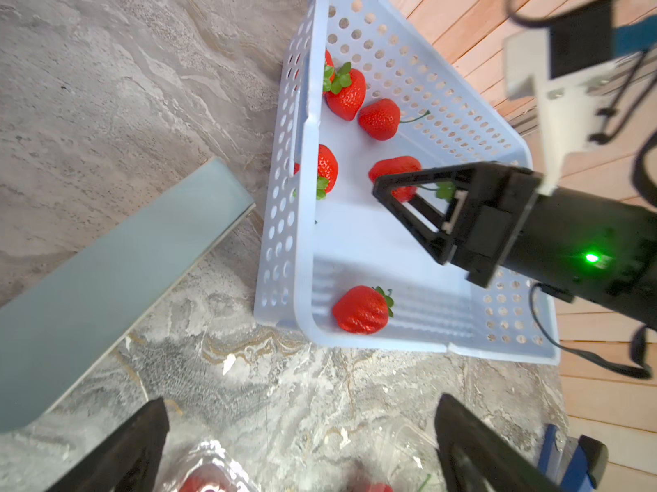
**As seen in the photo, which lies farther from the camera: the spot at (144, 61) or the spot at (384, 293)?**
The spot at (384, 293)

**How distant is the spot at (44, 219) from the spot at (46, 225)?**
0.1 in

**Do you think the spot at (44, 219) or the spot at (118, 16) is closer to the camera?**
The spot at (44, 219)

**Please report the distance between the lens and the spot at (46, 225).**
5.2 in

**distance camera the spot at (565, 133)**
6.6 in

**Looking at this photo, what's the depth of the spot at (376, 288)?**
10.6 in

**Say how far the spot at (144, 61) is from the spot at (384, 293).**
10.5 in

